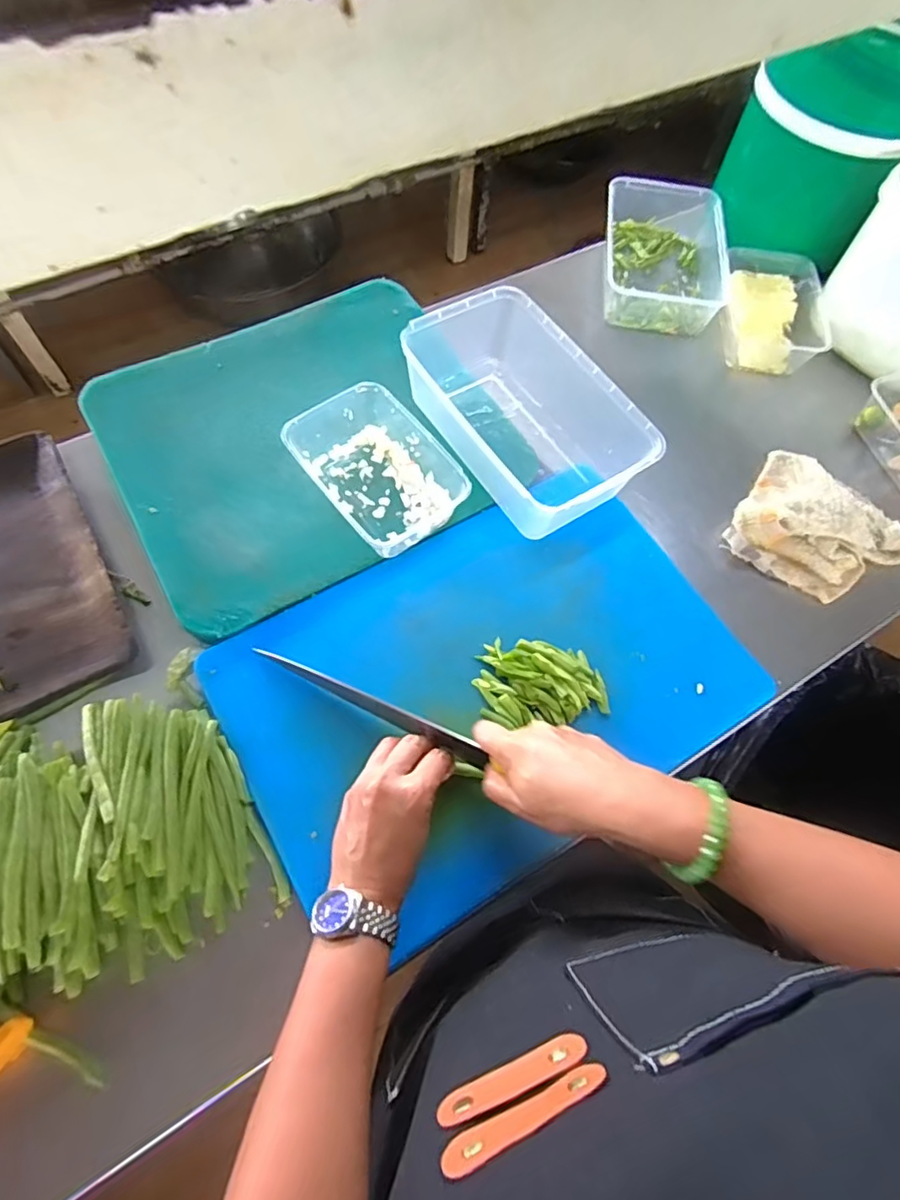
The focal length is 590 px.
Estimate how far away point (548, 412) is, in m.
0.574
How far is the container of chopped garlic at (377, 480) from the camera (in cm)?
58.4
